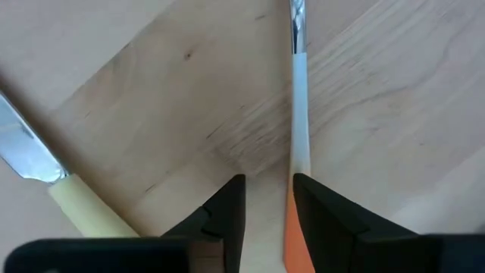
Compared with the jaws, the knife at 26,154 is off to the left.
